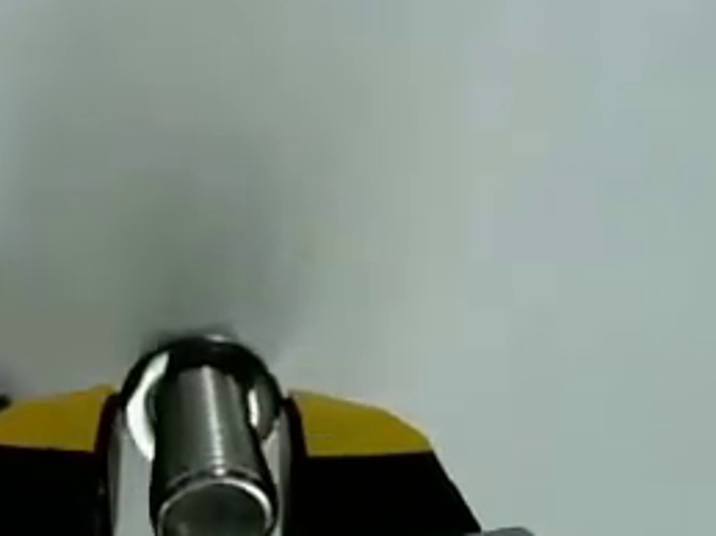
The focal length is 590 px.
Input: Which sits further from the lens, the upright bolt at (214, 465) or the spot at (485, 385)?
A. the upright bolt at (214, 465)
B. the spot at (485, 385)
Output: B.
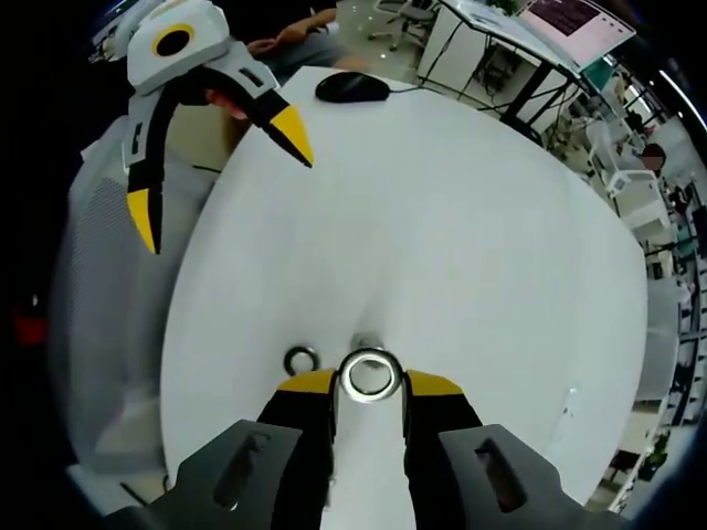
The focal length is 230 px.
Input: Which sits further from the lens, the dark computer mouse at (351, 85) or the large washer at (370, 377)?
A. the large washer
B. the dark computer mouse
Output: B.
